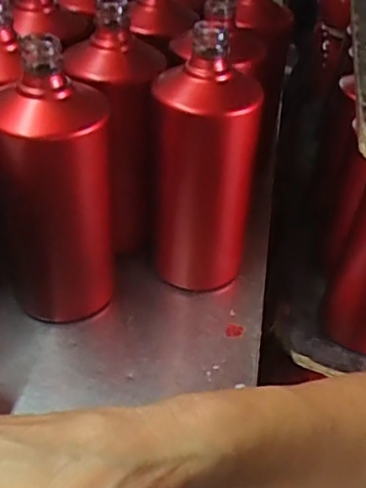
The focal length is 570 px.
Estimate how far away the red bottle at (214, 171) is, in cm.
43.5
